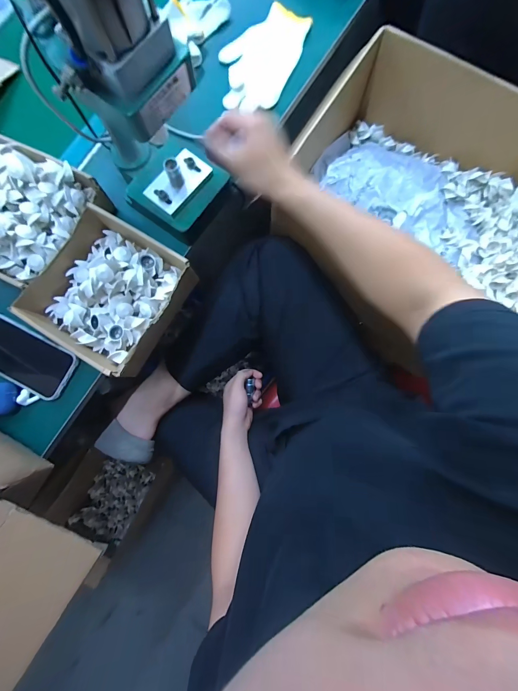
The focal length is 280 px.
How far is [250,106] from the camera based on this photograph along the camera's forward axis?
51.8cm

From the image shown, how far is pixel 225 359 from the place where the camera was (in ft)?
1.932

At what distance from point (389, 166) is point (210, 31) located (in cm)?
45.0

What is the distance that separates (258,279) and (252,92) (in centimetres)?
34.9

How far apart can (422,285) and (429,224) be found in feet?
1.313

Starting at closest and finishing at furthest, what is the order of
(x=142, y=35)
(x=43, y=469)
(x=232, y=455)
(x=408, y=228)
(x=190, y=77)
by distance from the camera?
(x=142, y=35) → (x=190, y=77) → (x=43, y=469) → (x=232, y=455) → (x=408, y=228)

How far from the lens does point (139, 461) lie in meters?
0.550

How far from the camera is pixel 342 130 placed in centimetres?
69.0

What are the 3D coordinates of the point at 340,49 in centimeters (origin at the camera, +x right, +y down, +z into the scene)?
(16.3, -59.3, 56.7)

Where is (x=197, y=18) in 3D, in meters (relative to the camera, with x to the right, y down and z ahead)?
(-0.118, -0.626, 0.542)

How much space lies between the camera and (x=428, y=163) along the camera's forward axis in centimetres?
66.0

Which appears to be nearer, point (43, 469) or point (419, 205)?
point (43, 469)

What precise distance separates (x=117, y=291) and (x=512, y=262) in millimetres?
756

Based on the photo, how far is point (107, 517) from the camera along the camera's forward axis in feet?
3.317

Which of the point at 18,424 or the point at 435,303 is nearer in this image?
the point at 435,303

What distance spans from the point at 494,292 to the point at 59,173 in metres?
0.794

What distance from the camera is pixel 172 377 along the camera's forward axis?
0.571 meters

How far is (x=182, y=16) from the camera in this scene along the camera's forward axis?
1.752 ft

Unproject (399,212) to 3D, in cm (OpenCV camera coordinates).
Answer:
(30.9, -29.1, 62.2)

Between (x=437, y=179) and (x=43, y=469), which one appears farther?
(x=437, y=179)

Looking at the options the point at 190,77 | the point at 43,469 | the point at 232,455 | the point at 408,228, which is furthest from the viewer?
the point at 408,228

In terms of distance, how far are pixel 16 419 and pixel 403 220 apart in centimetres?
81.2

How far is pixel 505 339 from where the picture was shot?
0.716 feet
